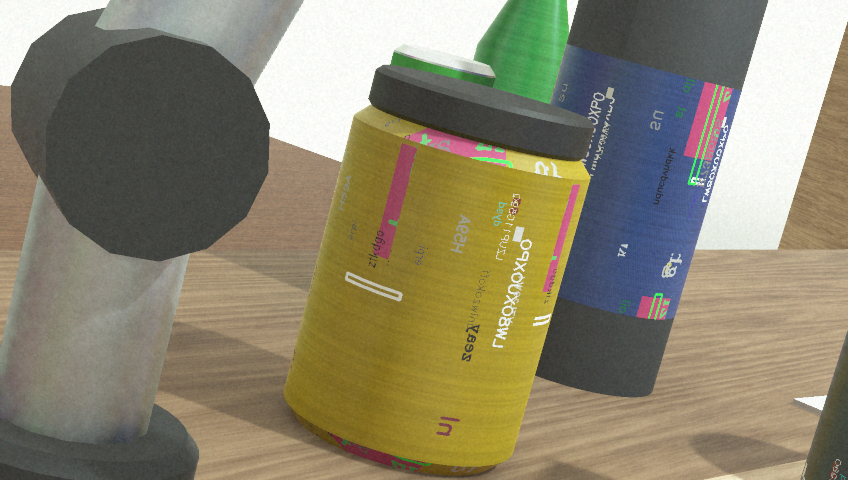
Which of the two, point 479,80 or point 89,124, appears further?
point 479,80

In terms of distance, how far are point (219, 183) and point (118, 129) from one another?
0.092 ft

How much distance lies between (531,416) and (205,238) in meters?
0.307

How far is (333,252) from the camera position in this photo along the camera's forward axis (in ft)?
1.754

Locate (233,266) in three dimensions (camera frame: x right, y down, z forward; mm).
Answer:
(-99, 14, 780)

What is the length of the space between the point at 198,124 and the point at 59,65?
3.6 cm

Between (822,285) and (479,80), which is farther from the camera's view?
(822,285)

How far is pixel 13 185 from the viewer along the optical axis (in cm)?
409.0

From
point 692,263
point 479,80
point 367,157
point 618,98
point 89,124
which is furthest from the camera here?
point 692,263

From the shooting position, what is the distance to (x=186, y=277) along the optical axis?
0.729 meters

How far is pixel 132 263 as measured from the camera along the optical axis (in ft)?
1.204

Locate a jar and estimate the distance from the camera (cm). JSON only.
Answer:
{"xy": [438, 272], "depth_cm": 51.2}

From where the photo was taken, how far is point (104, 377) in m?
0.372

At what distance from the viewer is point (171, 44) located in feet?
1.141

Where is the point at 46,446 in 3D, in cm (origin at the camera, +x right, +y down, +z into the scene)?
(-9.2, 5.0, 36.5)

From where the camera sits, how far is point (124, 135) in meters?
0.349

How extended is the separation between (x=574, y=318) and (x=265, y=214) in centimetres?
398.8

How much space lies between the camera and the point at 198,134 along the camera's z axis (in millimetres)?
356
